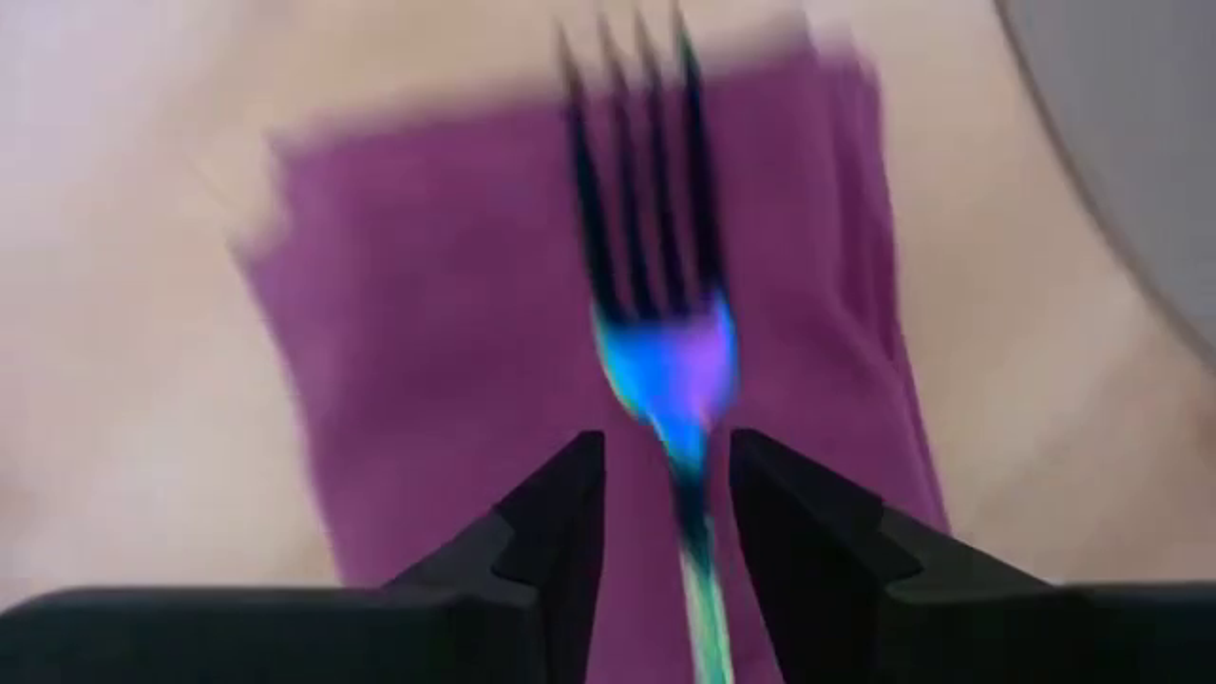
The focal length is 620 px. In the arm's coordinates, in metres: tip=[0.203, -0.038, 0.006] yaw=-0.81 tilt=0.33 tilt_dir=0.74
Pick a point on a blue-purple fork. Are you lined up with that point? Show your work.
Blue-purple fork: pixel (673, 361)
Spot straight below the gripper: (664, 444)
Error right in the picture ≈ 0.002 m
Error up in the picture ≈ 0.016 m
Picture right, in the arm's axes = (cos(yaw), sin(yaw)) = (cos(-0.81), sin(-0.81)) = (0.689, -0.724)
Picture up, in the arm's axes = (-sin(yaw), cos(yaw)) = (0.724, 0.689)
Move = error right × picture right + error up × picture up = 0.002 × (0.689, -0.724) + 0.016 × (0.724, 0.689) = (0.013, 0.010) m
New position = tip + move = (0.203, -0.038) + (0.013, 0.010) = (0.216, -0.028) m
Length of the move = √(0.013² + 0.010²) = 0.016 m
Lined up (within 0.02 m)? 0.016 < 0.02, so yes
